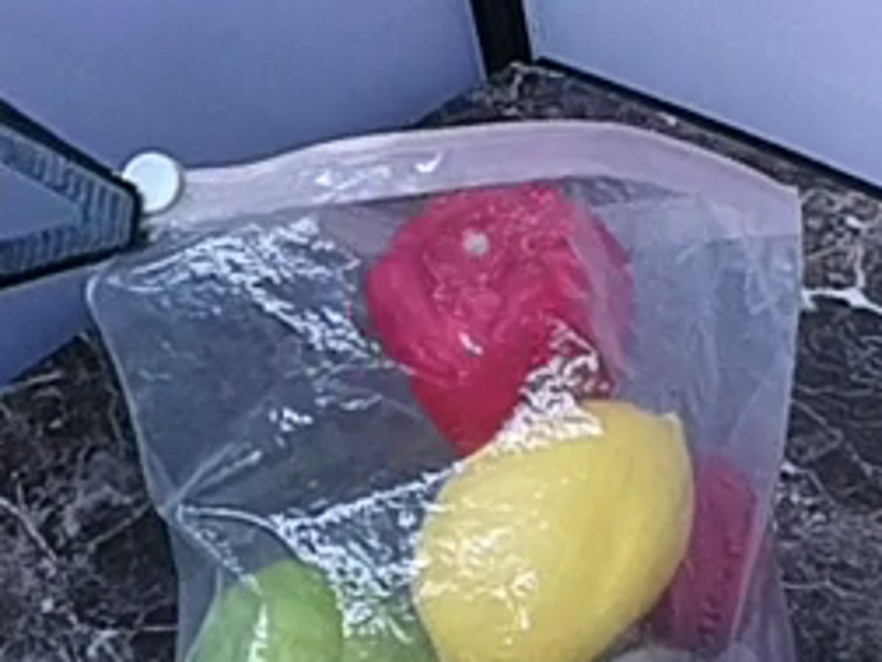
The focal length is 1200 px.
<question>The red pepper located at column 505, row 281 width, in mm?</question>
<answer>65</answer>
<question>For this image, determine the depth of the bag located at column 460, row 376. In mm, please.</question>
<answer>294</answer>
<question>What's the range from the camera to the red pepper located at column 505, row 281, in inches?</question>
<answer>11</answer>
